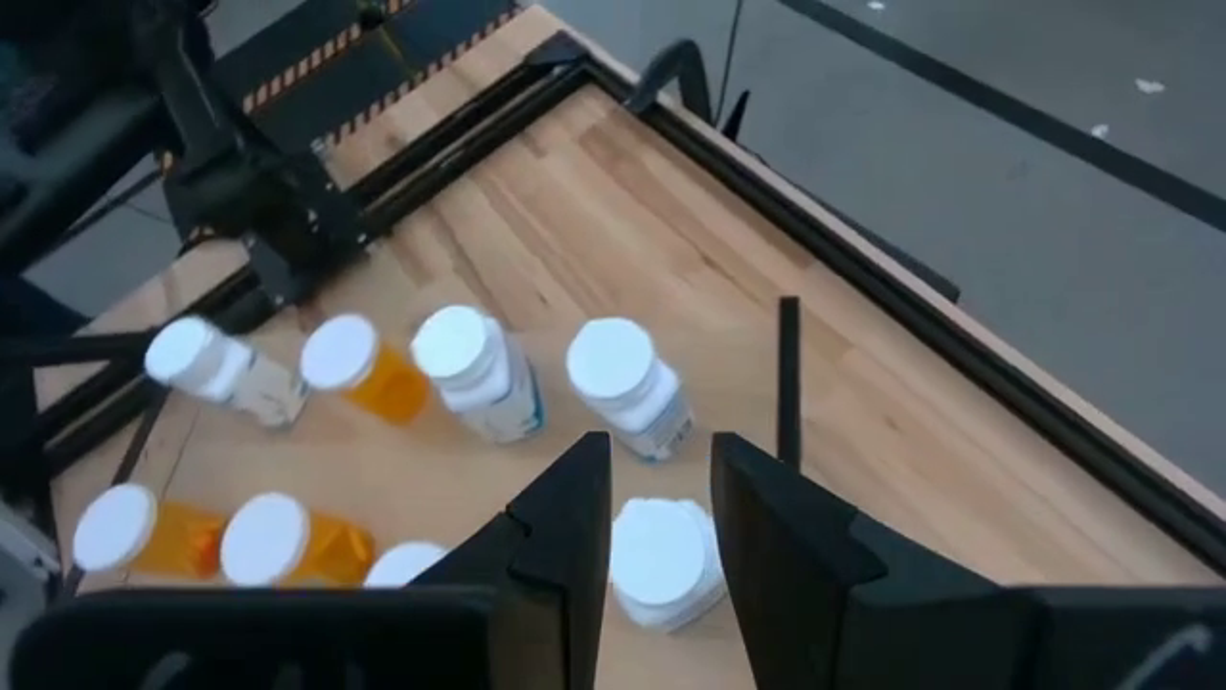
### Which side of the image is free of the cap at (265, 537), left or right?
Right

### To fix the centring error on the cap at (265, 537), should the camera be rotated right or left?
Left

